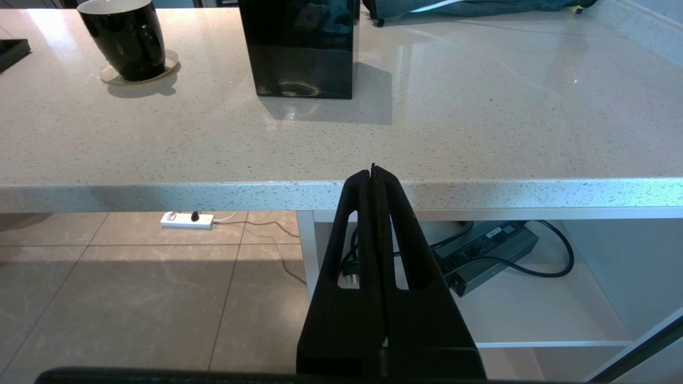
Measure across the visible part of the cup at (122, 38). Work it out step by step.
Physical span ≈ 8.6 cm
Endpoints: (99, 48), (159, 23)
Apparent span = √((159 − 99)² + (48 − 23)²) = 65 px
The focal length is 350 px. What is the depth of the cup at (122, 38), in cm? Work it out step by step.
Distance from the camera = focal length × physical span / apparent span = 350 × 8.6 / 65 = 46.3 cm
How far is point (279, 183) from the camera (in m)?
0.338
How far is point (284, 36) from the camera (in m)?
0.400
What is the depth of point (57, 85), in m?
0.475
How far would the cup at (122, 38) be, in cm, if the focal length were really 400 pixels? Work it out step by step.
Distance from the camera = focal length × physical span / apparent span = 400 × 8.6 / 65 = 52.9 cm
